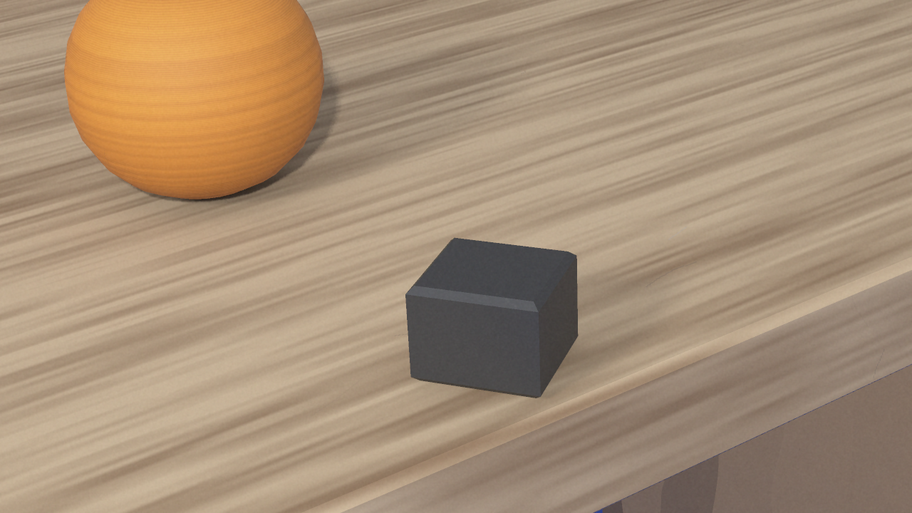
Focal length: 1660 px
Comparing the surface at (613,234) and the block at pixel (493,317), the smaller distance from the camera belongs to the block at pixel (493,317).
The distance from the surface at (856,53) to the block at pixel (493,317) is 22.7 centimeters.
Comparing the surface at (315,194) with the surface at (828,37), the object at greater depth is the surface at (828,37).
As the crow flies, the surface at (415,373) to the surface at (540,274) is 3.3 centimeters.
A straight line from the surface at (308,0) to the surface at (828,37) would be 18.1 centimeters long.
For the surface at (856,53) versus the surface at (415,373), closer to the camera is the surface at (415,373).
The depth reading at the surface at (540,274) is 33.6 centimeters.
